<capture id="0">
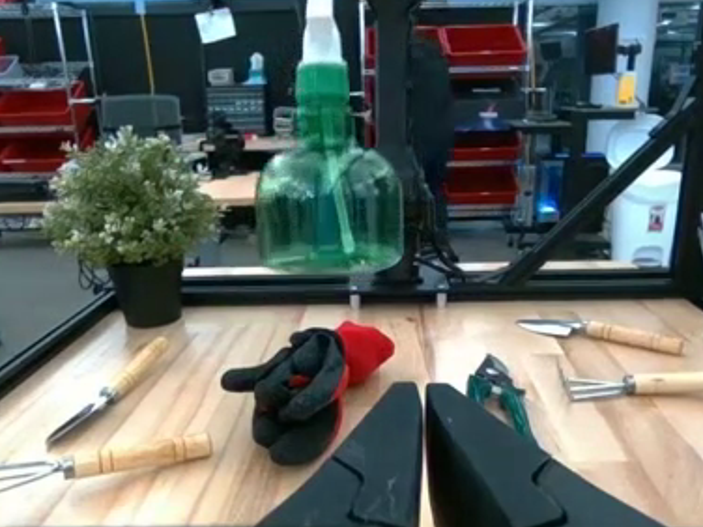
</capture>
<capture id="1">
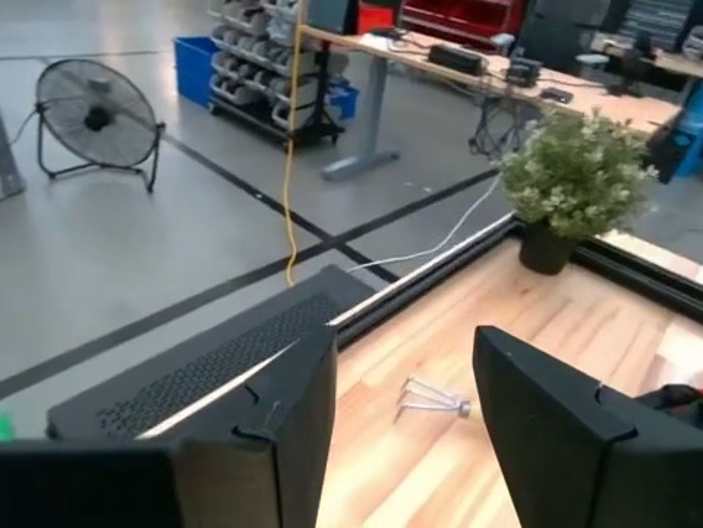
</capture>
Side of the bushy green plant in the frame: right.
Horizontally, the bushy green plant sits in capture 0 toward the left.
